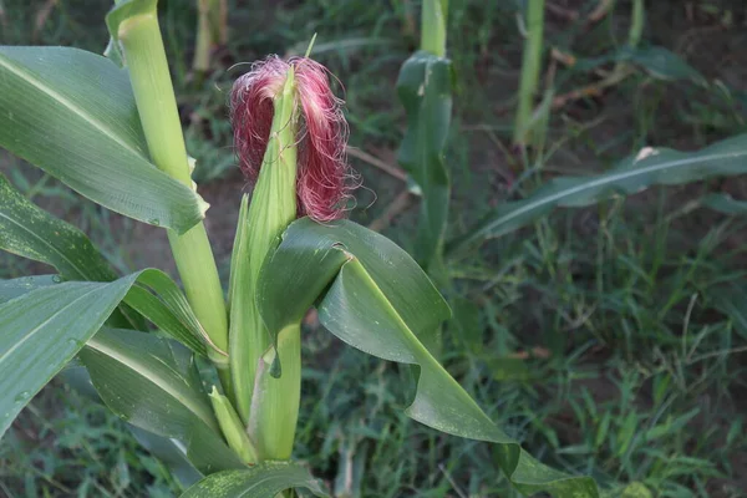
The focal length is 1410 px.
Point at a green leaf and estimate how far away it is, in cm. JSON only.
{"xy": [427, 143], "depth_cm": 124.4}
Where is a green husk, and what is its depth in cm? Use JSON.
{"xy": [244, 293], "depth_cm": 92.2}
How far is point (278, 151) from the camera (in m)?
0.871
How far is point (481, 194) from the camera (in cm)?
153.0
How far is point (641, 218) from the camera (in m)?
1.476
